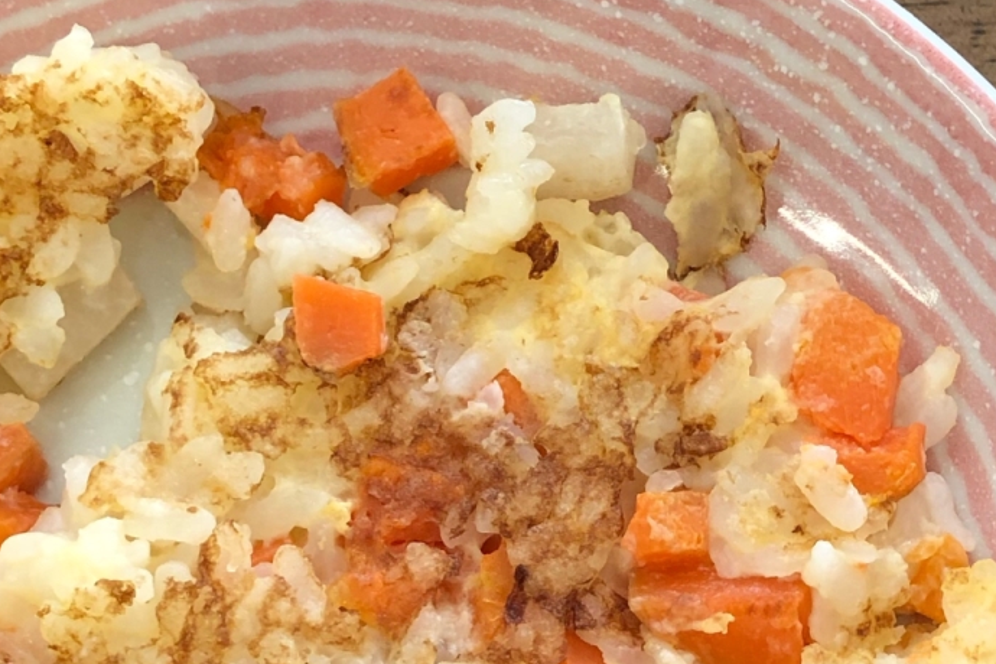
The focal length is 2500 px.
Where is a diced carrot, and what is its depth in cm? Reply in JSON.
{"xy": [729, 621], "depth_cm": 24.5}
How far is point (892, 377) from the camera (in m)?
0.247
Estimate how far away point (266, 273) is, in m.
0.250
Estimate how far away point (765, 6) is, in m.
0.244
